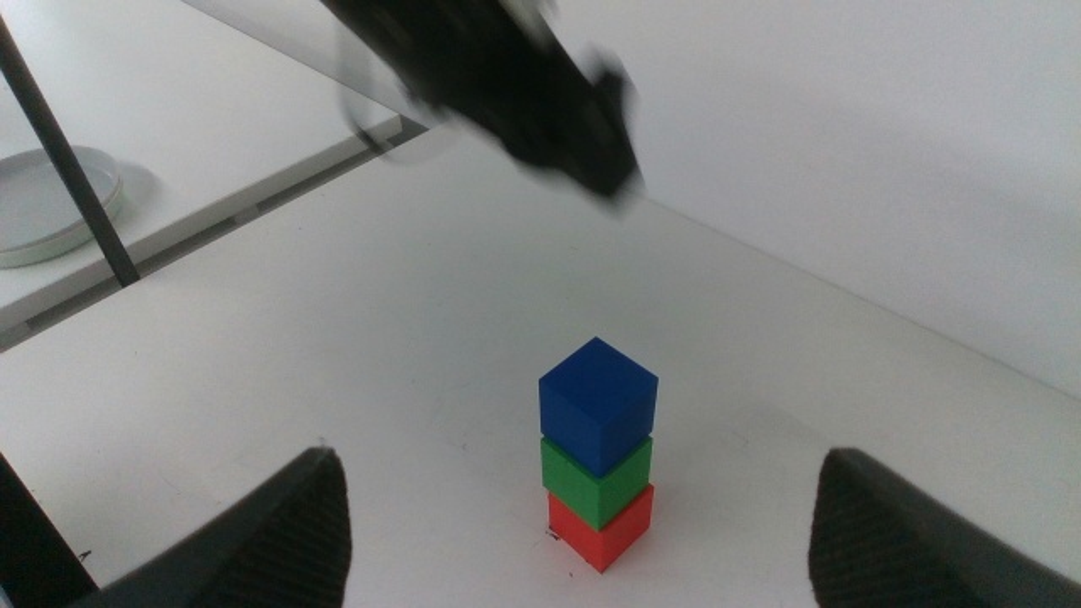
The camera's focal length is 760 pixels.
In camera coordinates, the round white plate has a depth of 30.3 inches.
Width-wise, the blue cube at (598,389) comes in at 2.6 inches.
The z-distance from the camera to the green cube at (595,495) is 17.6 inches.
